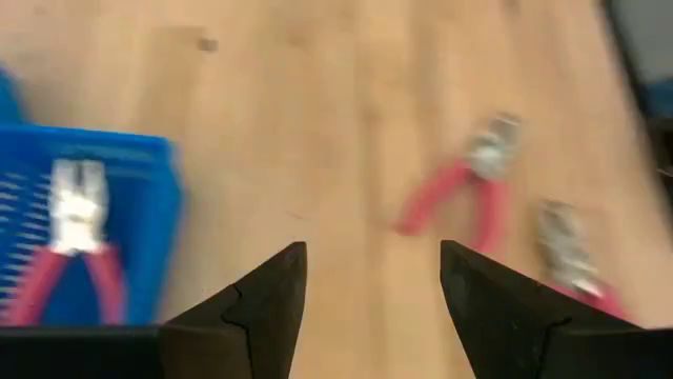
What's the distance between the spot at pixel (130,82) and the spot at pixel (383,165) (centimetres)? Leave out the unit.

22.3

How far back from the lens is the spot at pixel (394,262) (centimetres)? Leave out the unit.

24.7

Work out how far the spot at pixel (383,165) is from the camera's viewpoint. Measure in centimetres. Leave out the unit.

26.8

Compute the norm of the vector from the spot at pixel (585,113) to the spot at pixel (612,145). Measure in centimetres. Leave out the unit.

3.5

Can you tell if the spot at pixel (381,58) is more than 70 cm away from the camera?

No

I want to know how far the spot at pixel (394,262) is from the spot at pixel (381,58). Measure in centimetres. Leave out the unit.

17.7

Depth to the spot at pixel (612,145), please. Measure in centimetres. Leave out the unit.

28.2

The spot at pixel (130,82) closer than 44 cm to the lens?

Yes

